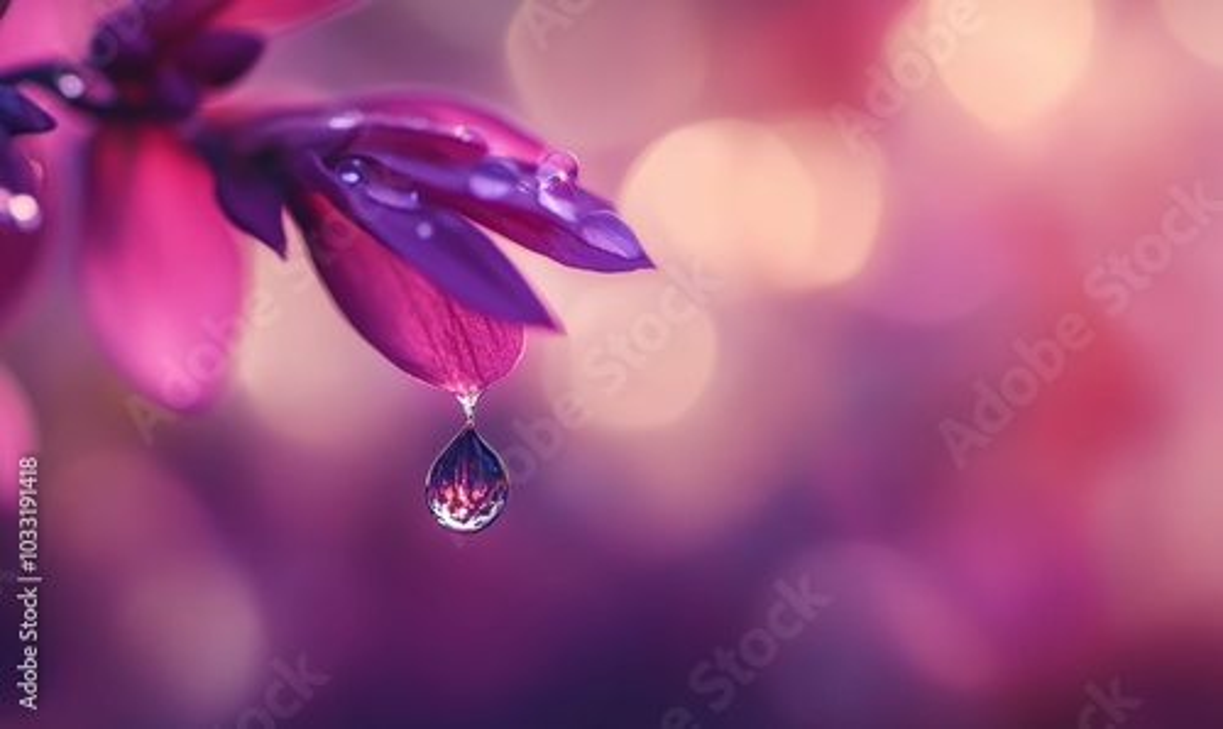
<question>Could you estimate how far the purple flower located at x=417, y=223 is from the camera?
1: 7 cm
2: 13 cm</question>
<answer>1</answer>
